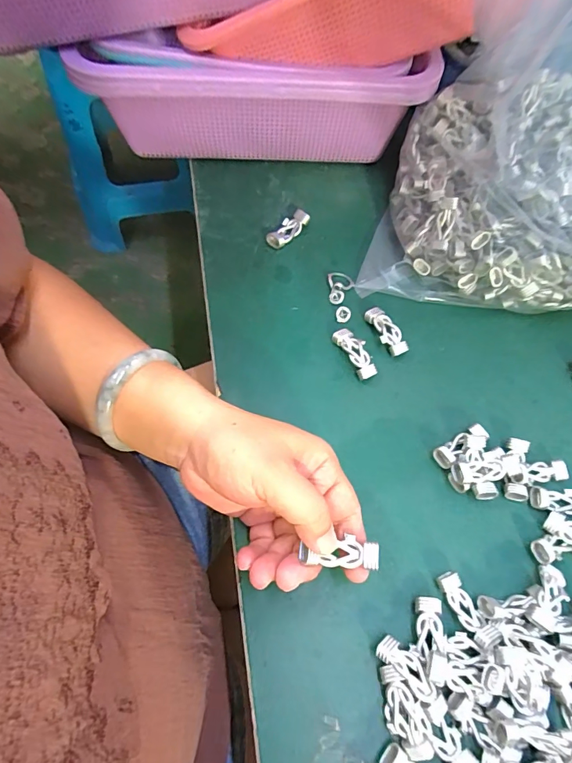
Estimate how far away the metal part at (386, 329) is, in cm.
33.4
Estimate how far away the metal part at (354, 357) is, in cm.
32.4
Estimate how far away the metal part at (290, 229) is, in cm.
37.5
